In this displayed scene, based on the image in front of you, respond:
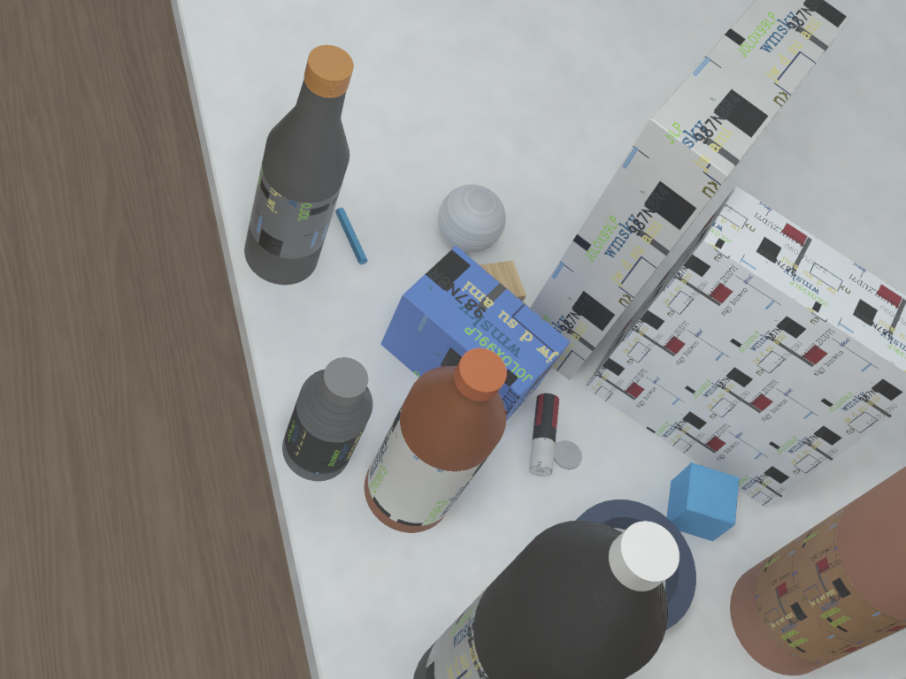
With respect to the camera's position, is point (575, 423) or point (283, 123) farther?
point (575, 423)

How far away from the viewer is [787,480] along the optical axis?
928mm

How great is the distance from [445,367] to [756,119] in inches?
10.09

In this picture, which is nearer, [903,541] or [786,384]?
[903,541]

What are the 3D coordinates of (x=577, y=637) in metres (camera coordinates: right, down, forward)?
(0.063, 0.151, 0.603)

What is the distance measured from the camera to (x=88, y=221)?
182.6cm

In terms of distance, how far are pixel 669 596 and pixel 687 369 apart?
171mm

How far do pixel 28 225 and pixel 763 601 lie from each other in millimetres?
1320

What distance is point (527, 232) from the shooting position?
1.04 metres

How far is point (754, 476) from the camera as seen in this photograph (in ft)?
3.11

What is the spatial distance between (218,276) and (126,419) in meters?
0.28

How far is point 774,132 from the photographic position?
3.877 ft

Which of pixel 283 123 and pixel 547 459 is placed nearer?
pixel 283 123

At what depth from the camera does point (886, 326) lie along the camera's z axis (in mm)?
795

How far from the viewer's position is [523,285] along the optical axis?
3.322 feet

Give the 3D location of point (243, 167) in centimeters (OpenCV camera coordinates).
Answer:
(-17.5, -14.4, 99.5)

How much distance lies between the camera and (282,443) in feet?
2.90
